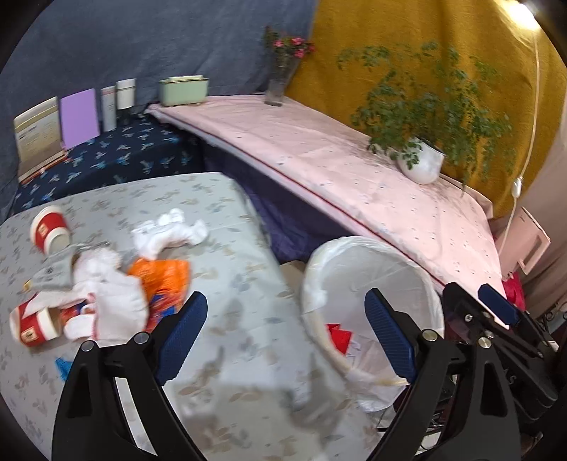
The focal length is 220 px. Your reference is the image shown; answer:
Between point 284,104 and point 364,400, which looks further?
point 284,104

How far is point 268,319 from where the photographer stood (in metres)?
0.236

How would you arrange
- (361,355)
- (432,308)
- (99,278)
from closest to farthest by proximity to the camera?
(99,278)
(432,308)
(361,355)

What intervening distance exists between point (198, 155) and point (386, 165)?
0.668 metres

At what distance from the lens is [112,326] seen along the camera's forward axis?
0.454 feet

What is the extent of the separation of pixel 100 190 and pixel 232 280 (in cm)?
34.8

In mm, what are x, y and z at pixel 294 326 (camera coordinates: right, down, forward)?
(12, 110, 234)

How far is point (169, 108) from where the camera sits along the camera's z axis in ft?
2.121

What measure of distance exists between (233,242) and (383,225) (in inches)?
10.44

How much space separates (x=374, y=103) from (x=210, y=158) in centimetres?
61.1

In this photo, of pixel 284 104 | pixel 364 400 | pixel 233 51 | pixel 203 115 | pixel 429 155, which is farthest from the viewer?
pixel 284 104

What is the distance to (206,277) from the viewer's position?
0.260 metres

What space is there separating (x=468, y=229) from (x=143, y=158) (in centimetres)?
103.6

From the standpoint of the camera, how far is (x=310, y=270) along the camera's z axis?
11.38 inches

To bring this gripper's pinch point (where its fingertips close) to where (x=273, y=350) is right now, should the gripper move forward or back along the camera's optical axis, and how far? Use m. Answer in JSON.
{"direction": "forward", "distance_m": 0.079}

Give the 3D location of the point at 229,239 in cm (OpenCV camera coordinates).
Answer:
(-8.0, 1.4, 31.6)

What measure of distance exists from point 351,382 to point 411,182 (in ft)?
2.080

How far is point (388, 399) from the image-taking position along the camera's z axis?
0.219m

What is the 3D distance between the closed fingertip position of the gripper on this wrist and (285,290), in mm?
148

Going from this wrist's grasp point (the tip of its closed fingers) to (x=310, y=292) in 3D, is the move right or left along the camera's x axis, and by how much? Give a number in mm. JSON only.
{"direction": "right", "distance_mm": 32}

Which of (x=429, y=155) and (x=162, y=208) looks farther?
(x=429, y=155)

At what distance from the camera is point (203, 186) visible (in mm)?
401

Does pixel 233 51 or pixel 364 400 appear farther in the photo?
pixel 233 51

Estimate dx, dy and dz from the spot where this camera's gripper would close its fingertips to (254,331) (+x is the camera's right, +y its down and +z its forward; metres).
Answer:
(-0.033, 0.077, 0.092)

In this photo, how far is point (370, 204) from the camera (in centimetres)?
41.3

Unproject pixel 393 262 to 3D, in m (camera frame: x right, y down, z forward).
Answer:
(0.202, 0.060, 0.365)

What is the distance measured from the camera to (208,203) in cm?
36.6
